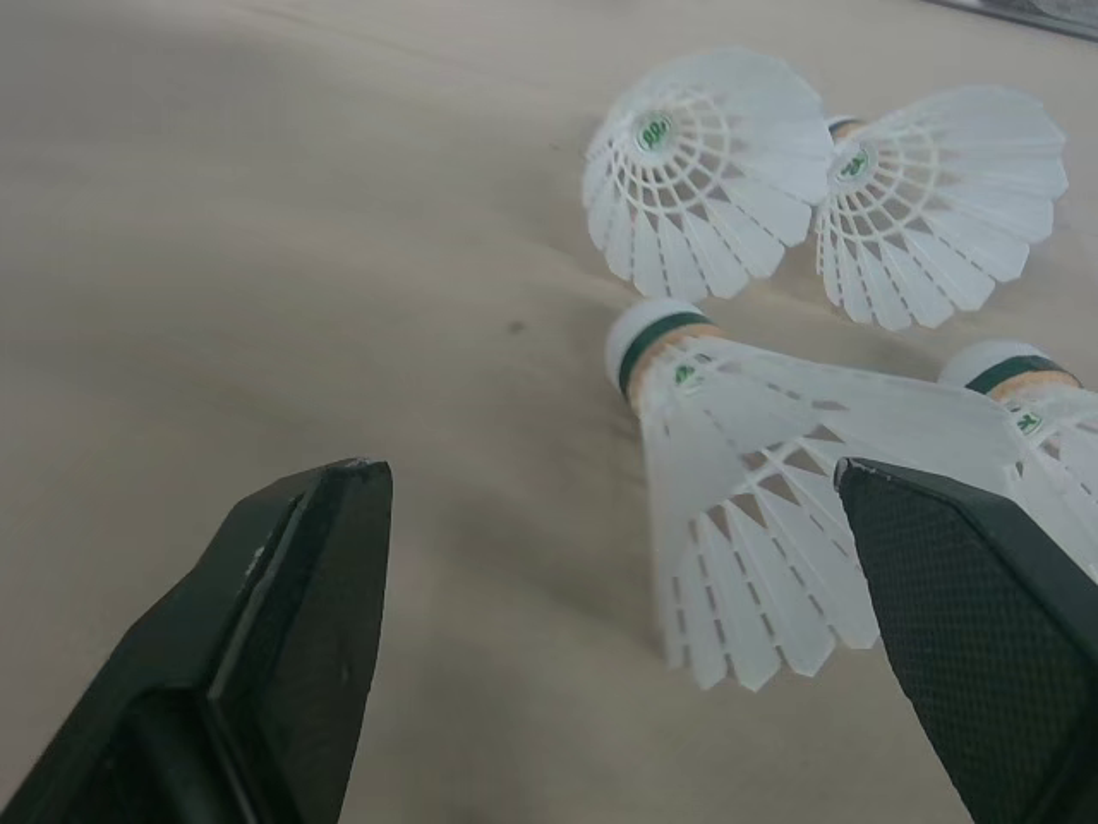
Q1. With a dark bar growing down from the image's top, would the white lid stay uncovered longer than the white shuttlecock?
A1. yes

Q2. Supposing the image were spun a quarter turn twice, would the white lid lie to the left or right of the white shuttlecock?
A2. left

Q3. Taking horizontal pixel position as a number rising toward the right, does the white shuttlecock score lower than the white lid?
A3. yes

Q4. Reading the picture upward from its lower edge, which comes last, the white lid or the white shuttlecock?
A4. the white shuttlecock

